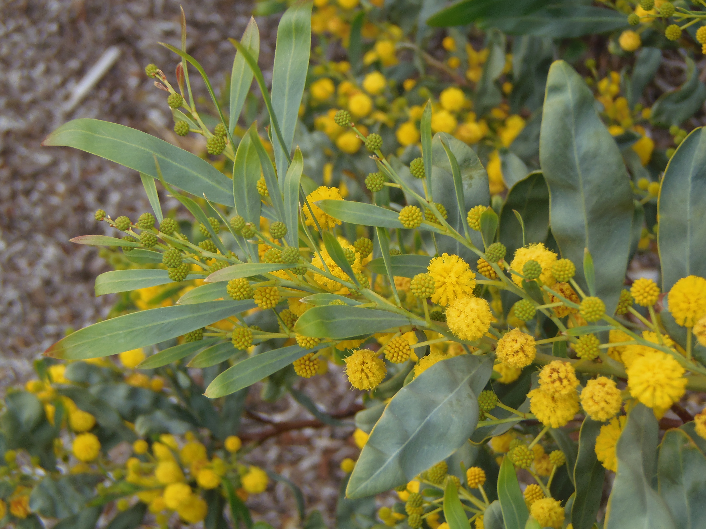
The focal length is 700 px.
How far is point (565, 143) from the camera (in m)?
0.18
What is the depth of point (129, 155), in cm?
17.8
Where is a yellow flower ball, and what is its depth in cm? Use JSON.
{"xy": [656, 380], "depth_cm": 15.7}
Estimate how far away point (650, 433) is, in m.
0.17
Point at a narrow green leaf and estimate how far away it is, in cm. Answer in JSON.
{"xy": [586, 183], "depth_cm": 17.9}
